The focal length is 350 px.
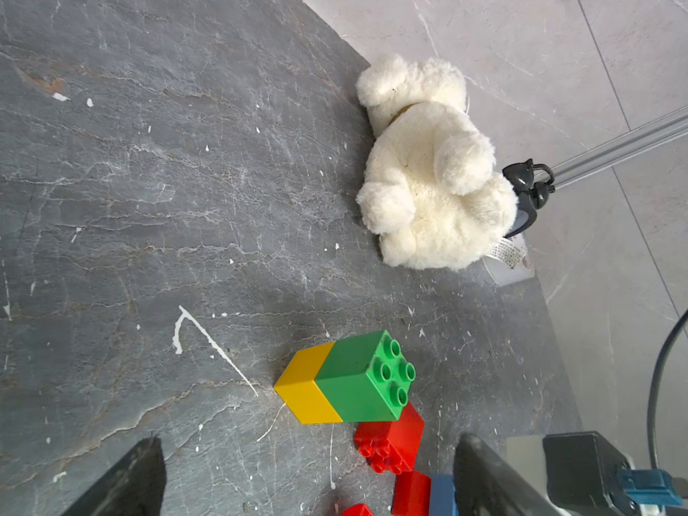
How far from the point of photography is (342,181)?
14.23 inches

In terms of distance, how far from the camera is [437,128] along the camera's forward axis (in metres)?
0.338

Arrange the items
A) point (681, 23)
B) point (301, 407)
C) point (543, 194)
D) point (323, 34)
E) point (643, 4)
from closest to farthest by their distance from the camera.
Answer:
point (301, 407), point (323, 34), point (543, 194), point (643, 4), point (681, 23)

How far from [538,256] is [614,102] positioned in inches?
12.44

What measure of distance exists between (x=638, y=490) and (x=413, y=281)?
0.226m

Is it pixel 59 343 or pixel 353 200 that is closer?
pixel 59 343

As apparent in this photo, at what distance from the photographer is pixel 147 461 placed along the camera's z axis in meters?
0.083

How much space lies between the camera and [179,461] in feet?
0.561

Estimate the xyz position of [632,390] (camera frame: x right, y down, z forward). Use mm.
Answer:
(525, 229, 710)

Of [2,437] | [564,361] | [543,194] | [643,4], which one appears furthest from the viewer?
[564,361]

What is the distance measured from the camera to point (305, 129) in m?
0.343

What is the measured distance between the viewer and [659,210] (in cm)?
75.0

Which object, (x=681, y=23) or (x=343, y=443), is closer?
(x=343, y=443)

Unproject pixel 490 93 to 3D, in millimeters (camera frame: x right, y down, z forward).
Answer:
(247, -264, 641)

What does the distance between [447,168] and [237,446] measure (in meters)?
0.240

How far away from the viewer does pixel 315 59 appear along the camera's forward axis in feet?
1.309

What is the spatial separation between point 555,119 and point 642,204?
0.248 m

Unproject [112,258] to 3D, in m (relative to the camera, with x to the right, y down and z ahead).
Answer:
(-0.123, 0.000, 0.177)

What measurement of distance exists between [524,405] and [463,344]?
158 mm

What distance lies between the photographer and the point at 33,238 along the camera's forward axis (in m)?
0.153

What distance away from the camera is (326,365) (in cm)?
20.7

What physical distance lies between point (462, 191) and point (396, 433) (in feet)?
0.614
